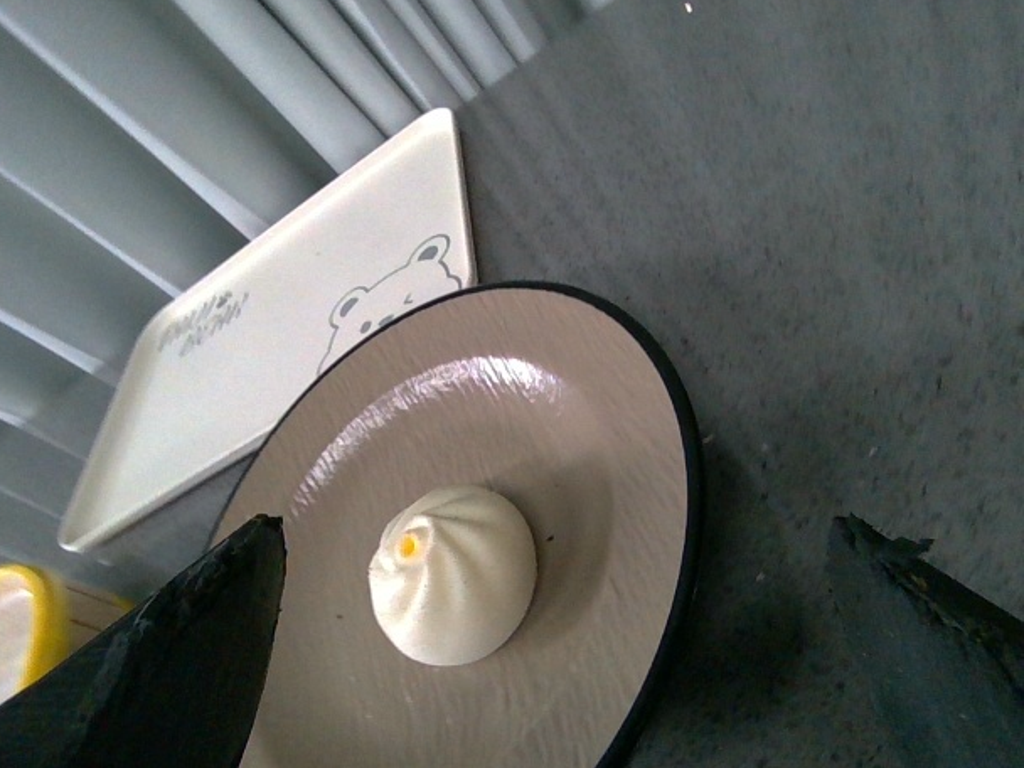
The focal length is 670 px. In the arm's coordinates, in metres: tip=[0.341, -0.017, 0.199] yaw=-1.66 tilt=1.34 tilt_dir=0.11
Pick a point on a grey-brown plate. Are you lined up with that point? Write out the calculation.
Grey-brown plate: pixel (528, 393)
Where the gripper would land if it went straight down: (816, 724)
Error right in the picture ≈ -0.060 m
Error up in the picture ≈ 0.120 m
Picture right, in the arm's axes = (cos(yaw), sin(yaw)) = (cos(-1.66), sin(-1.66)) = (-0.089, -0.996)
Picture up, in the arm's axes = (-sin(yaw), cos(yaw)) = (0.996, -0.089)
Move = error right · picture right + error up · picture up = -0.060 · (-0.089, -0.996) + 0.120 · (0.996, -0.089) = (0.125, 0.049) m
Goal = tip + move = (0.341, -0.017) + (0.125, 0.049) = (0.466, 0.032) m
Length of the move = √(0.125² + 0.049²) = 0.134 m
Lined up (within 0.02 m)? 0.134 ≥ 0.02, so no
